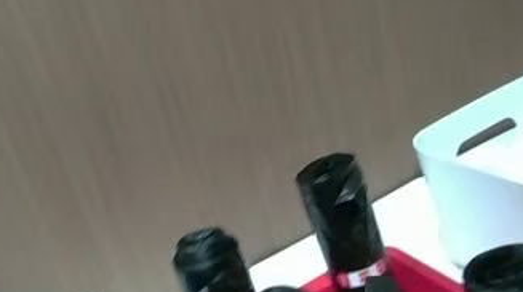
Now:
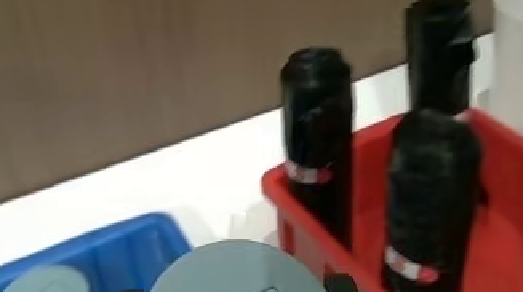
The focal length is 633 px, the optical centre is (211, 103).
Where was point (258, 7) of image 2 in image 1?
[200, 179]
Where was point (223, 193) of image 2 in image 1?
out of view
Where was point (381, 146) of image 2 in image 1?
out of view
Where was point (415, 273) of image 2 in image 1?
out of view
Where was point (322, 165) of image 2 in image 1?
out of view
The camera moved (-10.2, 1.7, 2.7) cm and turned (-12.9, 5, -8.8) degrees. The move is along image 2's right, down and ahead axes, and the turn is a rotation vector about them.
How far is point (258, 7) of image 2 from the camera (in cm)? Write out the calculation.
In image 1: (200, 179)
Lens distortion: small
With the camera's turn undone = (200, 179) rotated by (12.9, -5, 8.8) degrees = (144, 29)
Shift in x = 144 - 258 = -114 px
Pixels from centre = 144 - 211 = -67 px
Depth = (focal length * move right - pixels from centre * move ahead) / shift = (633 * (-10.2) - (-67) * 2.7) / (-114) = (-6456.6 - (-180.9)) / (-114) = -6275.7 / (-114) = 55.0 cm
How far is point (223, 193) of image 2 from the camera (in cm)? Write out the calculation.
In image 1: out of view, so can't triangulate
Depth by eye ≈ 51.0 cm
